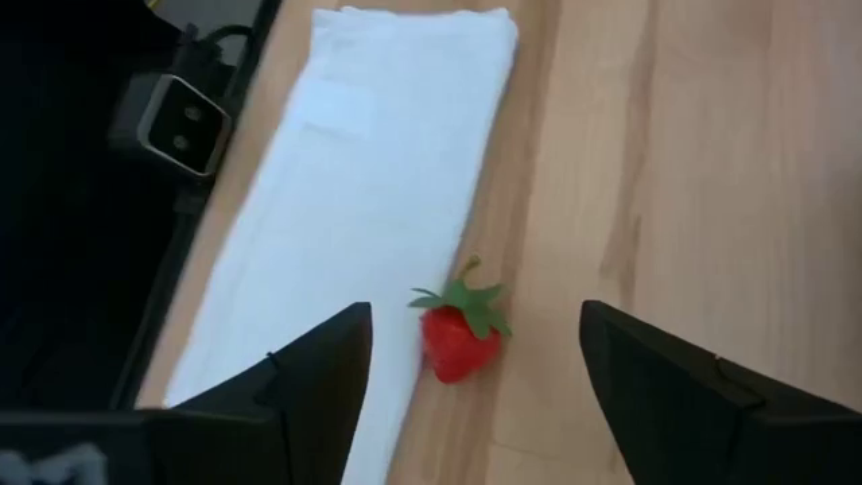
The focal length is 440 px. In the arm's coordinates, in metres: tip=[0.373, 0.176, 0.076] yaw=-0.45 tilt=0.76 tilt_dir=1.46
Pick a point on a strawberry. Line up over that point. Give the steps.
Strawberry: pixel (459, 332)
Spot straight below the gripper: (518, 353)
Gap right in the image ~ -0.018 m
Gap up in the image ~ 0.006 m
Image right, in the arm's axes = (cos(yaw), sin(yaw)) = (cos(-0.45), sin(-0.45)) = (0.900, -0.435)
Image up, in the arm's axes = (-sin(yaw), cos(yaw)) = (0.435, 0.900)
Move = gap right * image right + gap up * image up = -0.018 * (0.900, -0.435) + 0.006 * (0.435, 0.900) = (-0.014, 0.013) m
Goal = tip + move = (0.373, 0.176) + (-0.014, 0.013) = (0.359, 0.189) m
Length of the move = sqrt((-0.014)**2 + 0.013**2) = 0.019 m
Lined up before the move (within 0.02 m)? 0.019 < 0.02, so yes
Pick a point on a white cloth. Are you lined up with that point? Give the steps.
White cloth: pixel (353, 175)
Spot straight below the gripper: (518, 353)
Gap right in the image ~ -0.077 m
Gap up in the image ~ 0.090 m
Image right, in the arm's axes = (cos(yaw), sin(yaw)) = (cos(-0.45), sin(-0.45)) = (0.900, -0.435)
Image up, in the arm's axes = (-sin(yaw), cos(yaw)) = (0.435, 0.900)
Move = gap right * image right + gap up * image up = -0.077 * (0.900, -0.435) + 0.090 * (0.435, 0.900) = (-0.030, 0.114) m
Goal = tip + move = (0.373, 0.176) + (-0.030, 0.114) = (0.343, 0.290) m
Length of the move = sqrt((-0.030)**2 + 0.114**2) = 0.118 m
Lined up (within 0.02 m)? 0.118 >= 0.02, so no
